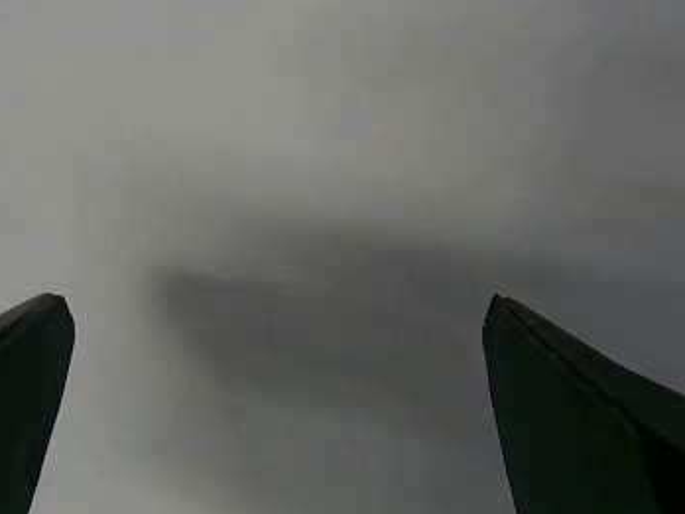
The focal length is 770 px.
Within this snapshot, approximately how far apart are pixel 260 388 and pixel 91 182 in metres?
0.06

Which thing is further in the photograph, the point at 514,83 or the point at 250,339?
the point at 250,339

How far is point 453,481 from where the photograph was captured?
0.578ft

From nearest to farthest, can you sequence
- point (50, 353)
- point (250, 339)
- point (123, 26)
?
1. point (50, 353)
2. point (123, 26)
3. point (250, 339)

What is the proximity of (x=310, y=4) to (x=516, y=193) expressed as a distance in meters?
0.05

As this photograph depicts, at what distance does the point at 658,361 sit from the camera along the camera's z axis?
0.497 ft

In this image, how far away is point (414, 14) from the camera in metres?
0.14

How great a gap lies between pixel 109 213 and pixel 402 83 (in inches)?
2.97

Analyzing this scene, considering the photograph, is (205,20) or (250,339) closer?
(205,20)

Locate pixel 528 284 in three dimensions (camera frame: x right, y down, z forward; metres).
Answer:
(0.036, 0.005, 0.153)

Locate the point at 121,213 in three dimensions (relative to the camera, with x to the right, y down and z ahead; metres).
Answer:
(-0.051, -0.010, 0.175)

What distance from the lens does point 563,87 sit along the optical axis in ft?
0.45

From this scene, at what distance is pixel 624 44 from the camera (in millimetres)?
132

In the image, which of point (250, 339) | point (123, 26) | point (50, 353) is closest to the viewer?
point (50, 353)

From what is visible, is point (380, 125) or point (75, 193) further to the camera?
point (75, 193)

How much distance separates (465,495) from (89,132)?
11.7 cm

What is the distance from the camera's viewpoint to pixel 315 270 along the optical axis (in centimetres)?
16.6

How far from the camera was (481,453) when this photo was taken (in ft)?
0.56

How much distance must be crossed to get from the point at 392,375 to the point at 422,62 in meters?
0.07

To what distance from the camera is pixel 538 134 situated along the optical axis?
0.464ft

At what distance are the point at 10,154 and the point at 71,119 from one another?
0.02 meters

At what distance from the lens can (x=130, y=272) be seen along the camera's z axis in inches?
7.09

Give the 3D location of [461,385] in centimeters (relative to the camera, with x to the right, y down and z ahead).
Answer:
(2.5, 2.7, 16.6)
